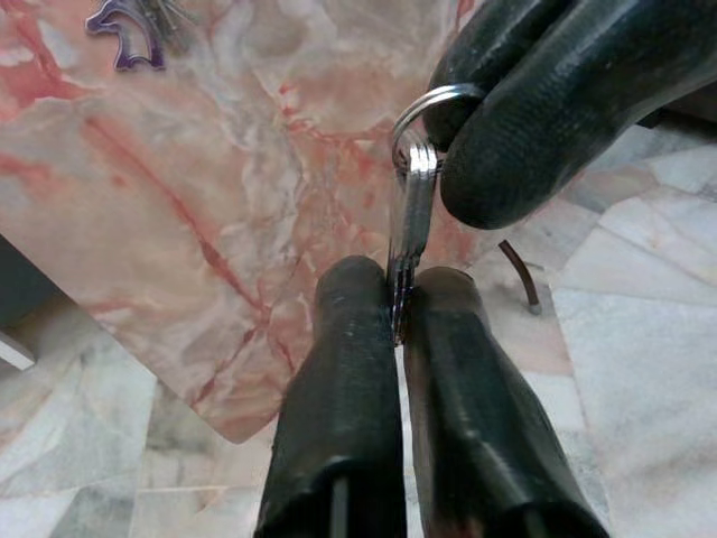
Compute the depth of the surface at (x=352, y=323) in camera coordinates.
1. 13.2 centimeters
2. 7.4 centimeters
2
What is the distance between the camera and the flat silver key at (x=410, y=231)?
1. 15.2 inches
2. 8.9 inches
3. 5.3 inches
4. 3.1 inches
4
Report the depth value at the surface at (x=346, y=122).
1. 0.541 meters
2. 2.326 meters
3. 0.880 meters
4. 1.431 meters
1
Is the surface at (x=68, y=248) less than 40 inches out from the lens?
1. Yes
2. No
1
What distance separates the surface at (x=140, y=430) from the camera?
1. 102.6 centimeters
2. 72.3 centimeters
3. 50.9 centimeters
1
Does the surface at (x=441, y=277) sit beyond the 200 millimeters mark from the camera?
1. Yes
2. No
2
